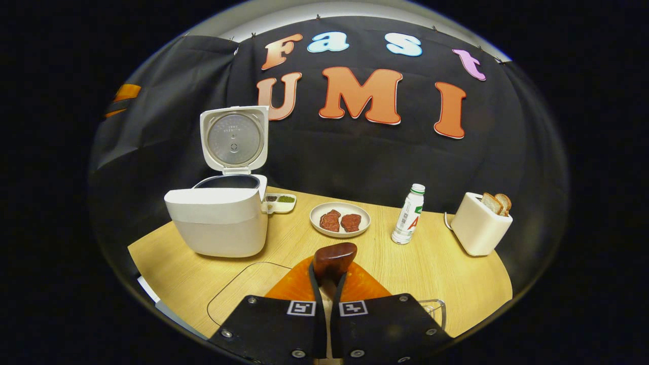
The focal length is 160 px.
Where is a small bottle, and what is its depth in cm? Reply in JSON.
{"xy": [411, 211], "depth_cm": 38.9}
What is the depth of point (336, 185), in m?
0.800
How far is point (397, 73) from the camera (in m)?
0.519
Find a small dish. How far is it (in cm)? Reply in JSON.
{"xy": [346, 208], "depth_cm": 62.3}
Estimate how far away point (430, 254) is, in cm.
35.4
